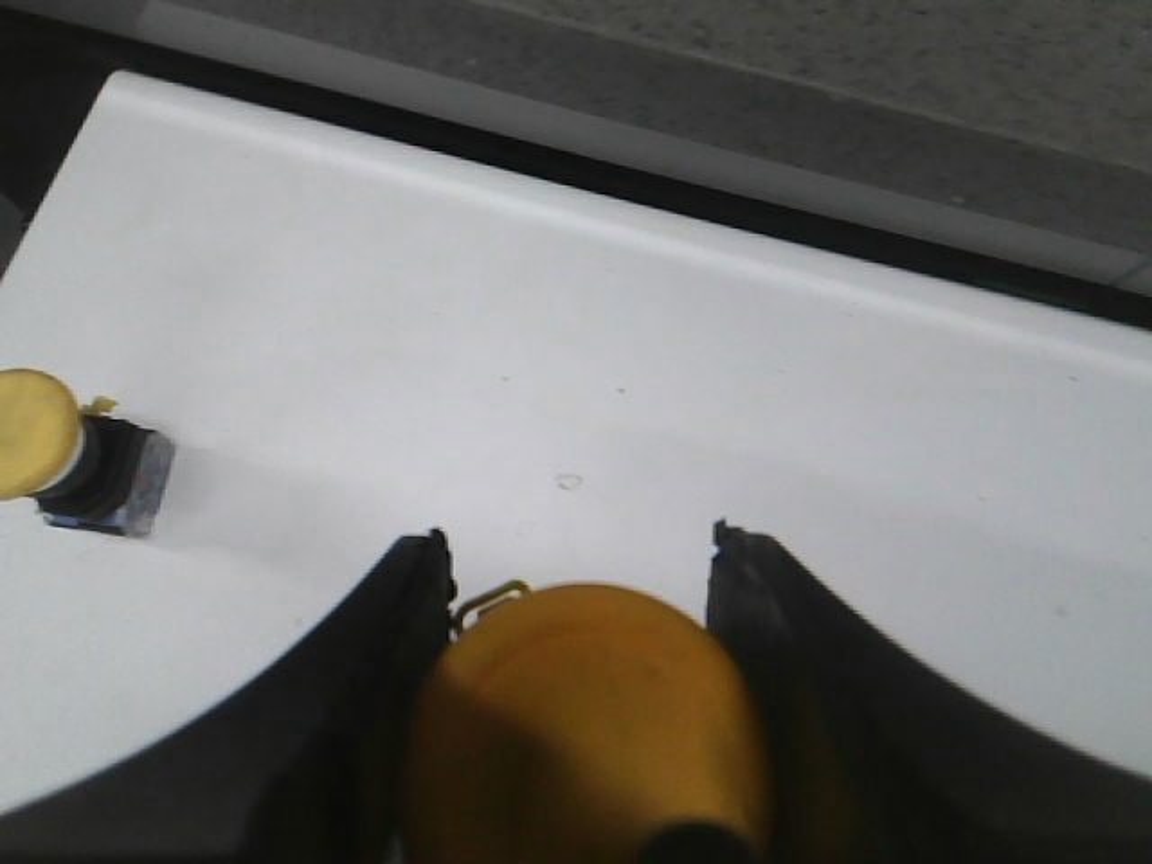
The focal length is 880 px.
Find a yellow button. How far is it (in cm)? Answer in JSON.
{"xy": [38, 405], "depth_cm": 24.6}
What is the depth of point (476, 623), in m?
0.10
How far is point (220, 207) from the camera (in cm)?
34.9
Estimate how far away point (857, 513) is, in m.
0.32
